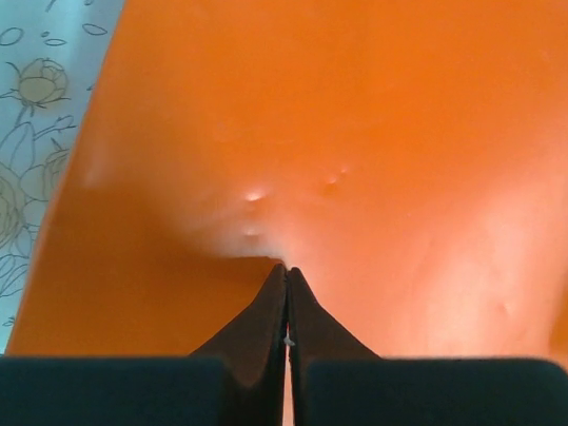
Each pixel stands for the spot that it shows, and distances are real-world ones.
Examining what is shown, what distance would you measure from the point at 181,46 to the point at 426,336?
0.134 metres

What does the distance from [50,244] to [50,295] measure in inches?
0.61

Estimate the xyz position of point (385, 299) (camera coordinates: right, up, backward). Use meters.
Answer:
(0.037, -0.032, -0.164)

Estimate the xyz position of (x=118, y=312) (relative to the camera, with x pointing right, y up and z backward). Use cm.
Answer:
(-5.1, -3.1, -14.0)

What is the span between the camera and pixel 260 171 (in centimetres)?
15.0

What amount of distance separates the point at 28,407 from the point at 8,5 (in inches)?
7.61

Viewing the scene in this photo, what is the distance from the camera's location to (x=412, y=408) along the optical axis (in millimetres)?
31

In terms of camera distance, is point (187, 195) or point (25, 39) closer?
point (187, 195)

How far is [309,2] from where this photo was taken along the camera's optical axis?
0.503 feet

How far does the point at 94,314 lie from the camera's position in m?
0.138

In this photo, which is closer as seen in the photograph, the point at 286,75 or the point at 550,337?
the point at 286,75

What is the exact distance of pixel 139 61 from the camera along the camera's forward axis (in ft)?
0.460

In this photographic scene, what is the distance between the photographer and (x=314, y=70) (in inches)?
6.06

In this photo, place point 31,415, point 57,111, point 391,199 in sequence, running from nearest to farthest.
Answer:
point 31,415, point 391,199, point 57,111

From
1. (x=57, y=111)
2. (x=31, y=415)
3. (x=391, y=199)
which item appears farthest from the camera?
(x=57, y=111)

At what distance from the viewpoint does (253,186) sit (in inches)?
5.90

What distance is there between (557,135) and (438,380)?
0.604 feet

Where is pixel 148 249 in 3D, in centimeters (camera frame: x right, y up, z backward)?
(-4.2, -1.1, -14.2)

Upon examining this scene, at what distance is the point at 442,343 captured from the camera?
0.171 m

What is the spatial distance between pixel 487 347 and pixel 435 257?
4.6 centimetres

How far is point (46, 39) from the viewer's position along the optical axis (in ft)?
0.596

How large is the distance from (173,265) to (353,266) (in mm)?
62
